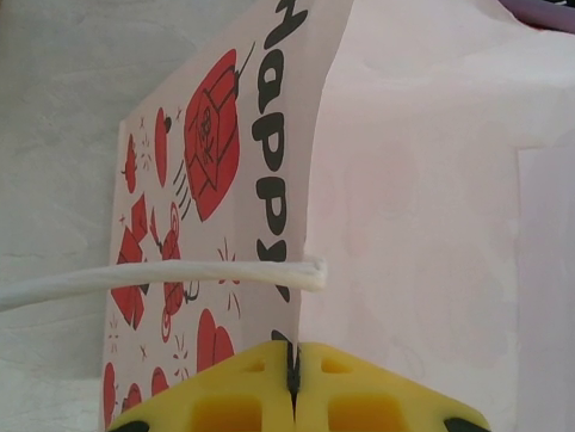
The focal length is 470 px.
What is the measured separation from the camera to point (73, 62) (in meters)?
0.39

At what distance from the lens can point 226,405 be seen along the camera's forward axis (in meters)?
0.07

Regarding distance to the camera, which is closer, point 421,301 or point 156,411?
point 156,411

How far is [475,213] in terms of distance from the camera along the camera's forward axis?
0.558ft

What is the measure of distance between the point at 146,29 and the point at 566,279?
392 millimetres

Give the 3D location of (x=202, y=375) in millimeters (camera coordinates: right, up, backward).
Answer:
(-14, -26, -77)

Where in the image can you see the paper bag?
[452,203]

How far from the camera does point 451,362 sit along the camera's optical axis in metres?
0.18

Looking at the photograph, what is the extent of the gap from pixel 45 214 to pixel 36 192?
18mm

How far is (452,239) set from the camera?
172 mm

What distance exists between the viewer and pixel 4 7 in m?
0.37

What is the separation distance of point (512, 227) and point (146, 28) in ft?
1.22

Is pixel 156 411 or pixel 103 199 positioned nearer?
pixel 156 411

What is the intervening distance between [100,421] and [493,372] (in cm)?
29.1

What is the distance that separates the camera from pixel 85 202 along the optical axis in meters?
0.38

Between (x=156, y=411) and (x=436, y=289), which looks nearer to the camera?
(x=156, y=411)

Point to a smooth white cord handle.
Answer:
(119, 283)

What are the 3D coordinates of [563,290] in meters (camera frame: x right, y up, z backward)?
(0.096, -0.026, -0.162)

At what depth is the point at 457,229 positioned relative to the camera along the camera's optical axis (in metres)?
0.17
